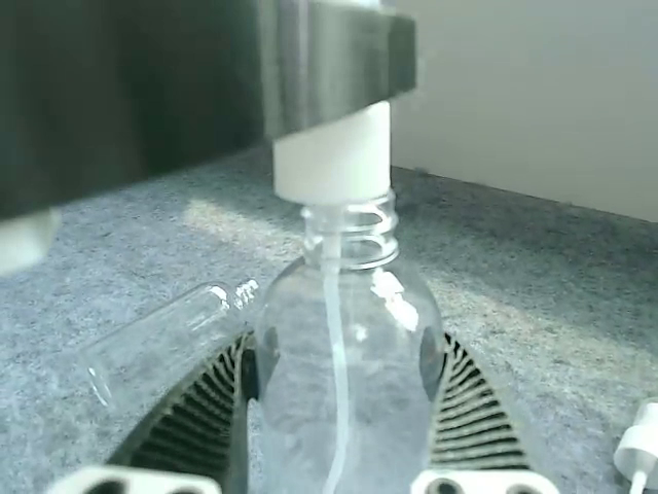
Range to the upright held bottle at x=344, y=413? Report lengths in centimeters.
Roughly 10.7 cm from the viewpoint.
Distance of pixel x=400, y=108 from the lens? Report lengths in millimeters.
Depth: 492 mm.
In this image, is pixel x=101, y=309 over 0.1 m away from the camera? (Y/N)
Y
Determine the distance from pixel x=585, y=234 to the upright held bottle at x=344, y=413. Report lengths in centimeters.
About 35.2 cm.
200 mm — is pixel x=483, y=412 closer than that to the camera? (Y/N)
Y
